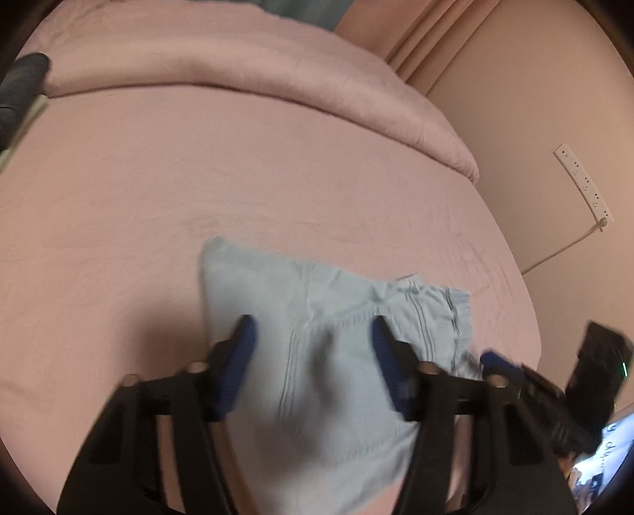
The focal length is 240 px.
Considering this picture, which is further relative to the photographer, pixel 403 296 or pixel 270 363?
pixel 403 296

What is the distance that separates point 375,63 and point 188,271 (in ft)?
3.116

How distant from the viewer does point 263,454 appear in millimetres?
114

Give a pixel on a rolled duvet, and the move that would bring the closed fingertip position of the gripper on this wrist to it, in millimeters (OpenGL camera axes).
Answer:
(277, 79), offset (-68, 324, -181)

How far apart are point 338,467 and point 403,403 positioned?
11.0 centimetres

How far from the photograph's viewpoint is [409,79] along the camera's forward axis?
3.412 feet

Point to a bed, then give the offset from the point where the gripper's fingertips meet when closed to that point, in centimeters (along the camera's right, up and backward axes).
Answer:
[159, 190], offset (-14.1, 9.4, -4.2)

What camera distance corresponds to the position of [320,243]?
22.8 centimetres

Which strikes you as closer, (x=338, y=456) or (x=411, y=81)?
(x=338, y=456)

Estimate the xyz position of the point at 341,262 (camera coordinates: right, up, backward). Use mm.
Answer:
(20, -4, -227)

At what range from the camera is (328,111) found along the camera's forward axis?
0.393 m

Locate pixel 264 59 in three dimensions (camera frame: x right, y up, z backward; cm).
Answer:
(-9.0, 32.1, -28.5)

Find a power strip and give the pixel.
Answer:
[583,182]

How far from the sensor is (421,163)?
1.594ft

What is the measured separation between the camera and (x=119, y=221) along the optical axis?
0.142 meters

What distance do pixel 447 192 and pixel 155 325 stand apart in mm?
554

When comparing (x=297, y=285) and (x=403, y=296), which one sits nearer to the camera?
(x=297, y=285)

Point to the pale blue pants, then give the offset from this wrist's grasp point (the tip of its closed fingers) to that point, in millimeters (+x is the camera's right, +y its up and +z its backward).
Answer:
[317, 357], offset (-1, -36, -33)

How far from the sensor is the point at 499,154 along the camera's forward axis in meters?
0.811

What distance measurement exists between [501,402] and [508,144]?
1.198 metres

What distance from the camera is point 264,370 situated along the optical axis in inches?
5.60
